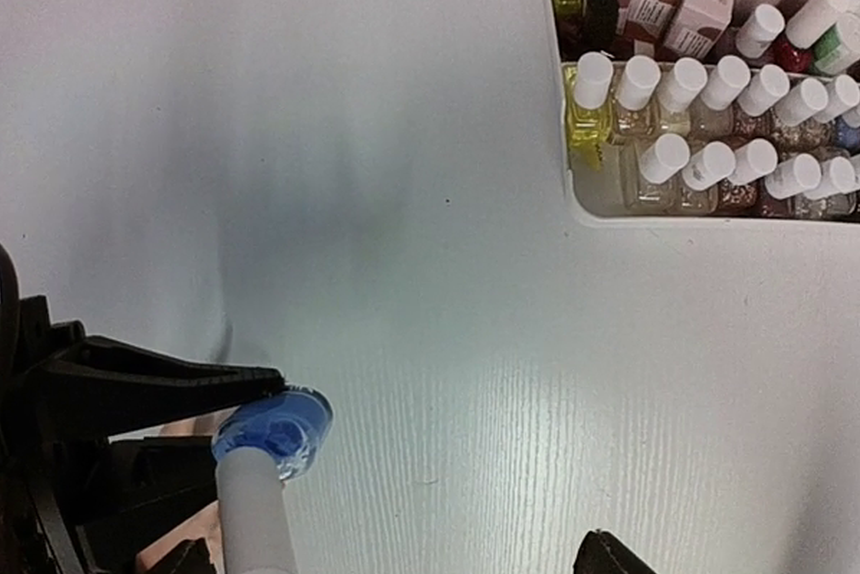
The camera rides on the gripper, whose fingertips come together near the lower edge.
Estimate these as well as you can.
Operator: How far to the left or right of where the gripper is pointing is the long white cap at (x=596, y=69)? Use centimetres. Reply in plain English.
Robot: The horizontal offset in the image from the tool tip to the long white cap at (x=596, y=69) is 8.6 centimetres to the right.
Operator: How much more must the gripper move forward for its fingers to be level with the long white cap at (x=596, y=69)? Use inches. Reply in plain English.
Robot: Measured along the approach axis, the fingertips are short of the long white cap at (x=596, y=69) by 5.6 inches.
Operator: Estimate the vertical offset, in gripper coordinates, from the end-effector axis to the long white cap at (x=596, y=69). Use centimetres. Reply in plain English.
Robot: The up/down offset of the long white cap at (x=596, y=69) from the tool axis, in the gripper frame, is 10.3 centimetres up.
